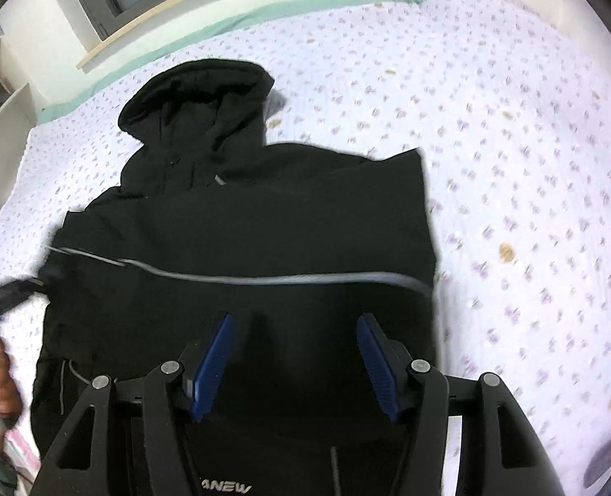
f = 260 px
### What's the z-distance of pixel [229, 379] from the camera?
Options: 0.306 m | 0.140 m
0.140 m

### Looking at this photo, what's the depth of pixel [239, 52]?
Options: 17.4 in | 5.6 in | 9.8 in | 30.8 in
17.4 in

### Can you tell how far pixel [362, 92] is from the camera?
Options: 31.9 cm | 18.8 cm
31.9 cm

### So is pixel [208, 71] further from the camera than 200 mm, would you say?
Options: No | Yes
Yes

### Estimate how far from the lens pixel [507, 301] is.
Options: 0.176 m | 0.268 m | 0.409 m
0.176 m

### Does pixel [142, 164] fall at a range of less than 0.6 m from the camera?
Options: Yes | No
Yes

